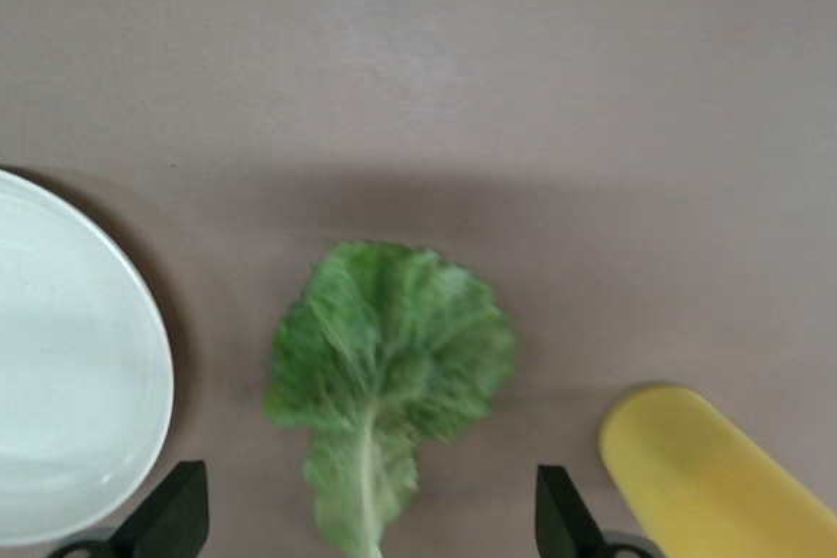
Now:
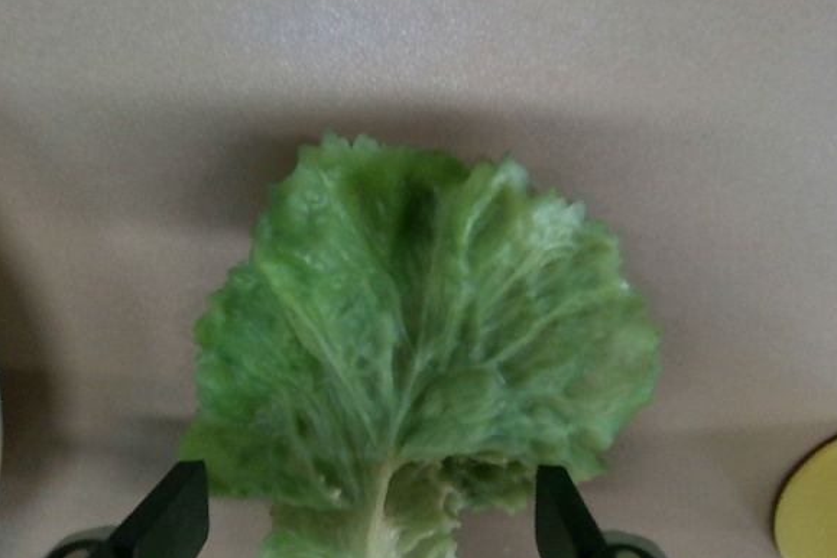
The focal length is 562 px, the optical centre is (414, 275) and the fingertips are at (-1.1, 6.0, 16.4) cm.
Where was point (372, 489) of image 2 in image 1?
[365, 420]
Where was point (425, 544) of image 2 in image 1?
[396, 458]
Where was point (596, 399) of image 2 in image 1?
[483, 370]
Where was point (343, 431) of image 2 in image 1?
[349, 388]
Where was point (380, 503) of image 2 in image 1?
[370, 429]
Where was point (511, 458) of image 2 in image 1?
[440, 405]
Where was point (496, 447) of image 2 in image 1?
[430, 396]
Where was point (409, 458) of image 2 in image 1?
[385, 403]
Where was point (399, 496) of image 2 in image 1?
[380, 426]
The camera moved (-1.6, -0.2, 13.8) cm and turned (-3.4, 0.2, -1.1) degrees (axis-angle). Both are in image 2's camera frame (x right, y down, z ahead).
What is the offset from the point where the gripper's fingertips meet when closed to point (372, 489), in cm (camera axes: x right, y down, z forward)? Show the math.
Match in image 1: (365, 420)
Lens distortion: small
Corrected for the turn = (365, 420) rotated by (3.4, -0.2, 1.1) degrees = (361, 384)
Disparity in y = 384 − 489 = -105 px
Pixels from centre = 384 − 275 = 109 px
Depth = (focal length × move down − pixels from centre × move ahead) / disparity = (562 × (-0.2) − 109 × 13.8) / (-105) = (-112.4 − 1504.2) / (-105) = -1616.6 / (-105) = 15.4 cm
Right of the camera = (x − centre x) × depth / focal length = (372 − 414) × 15.4 / 562 = -1.2 cm
Down from the camera = (y − centre y) × depth / focal length = (489 − 275) × 15.4 / 562 = 5.9 cm
From the fingertips = (right, down, depth) − fingertips = (-1.2, 5.9, 15.4) − (-1.1, 6.0, 16.4) = (-0.1, -0.1, -1.0) cm
Between the fingers? yes
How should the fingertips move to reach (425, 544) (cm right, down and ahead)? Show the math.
Match in image 1: (396, 458)
Lens distortion: small
Corrected for the turn = (396, 458) rotated by (3.4, -0.2, 1.1) degrees = (391, 421)
Disparity in y = 421 − 544 = -123 px
Pixels from centre = 421 − 275 = 146 px
Depth = (focal length × move down − pixels from centre × move ahead) / disparity = (562 × (-0.2) − 146 × 13.8) / (-123) = (-112.4 − 2014.8) / (-123) = -2127.2 / (-123) = 17.3 cm
Right of the camera = (x − centre x) × depth / focal length = (425 − 414) × 17.3 / 562 = 0.3 cm
Down from the camera = (y − centre y) × depth / focal length = (544 − 275) × 17.3 / 562 = 8.3 cm
From the fingertips = (right, down, depth) − fingertips = (0.3, 8.3, 17.3) − (-1.1, 6.0, 16.4) = (1.4, 2.3, 0.9) cm
Between the fingers? no
